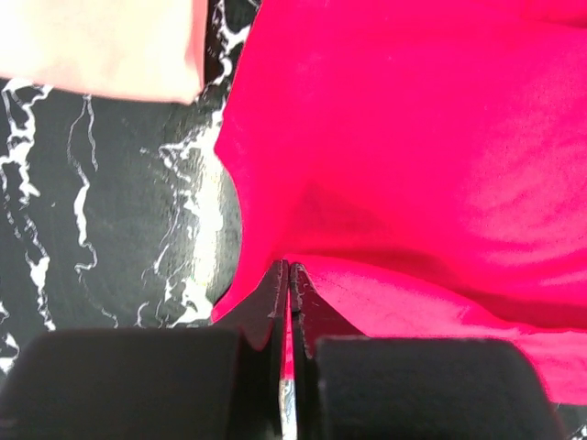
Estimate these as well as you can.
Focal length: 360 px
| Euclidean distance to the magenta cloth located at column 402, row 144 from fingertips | 14.1 cm |
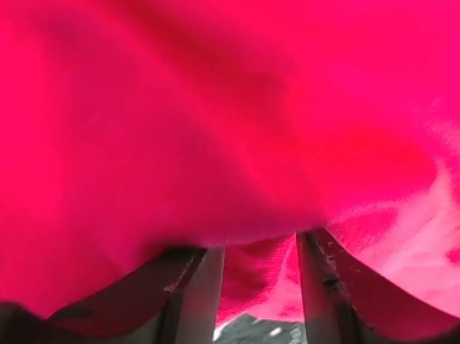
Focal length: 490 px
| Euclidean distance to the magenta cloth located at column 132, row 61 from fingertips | 6.5 cm |
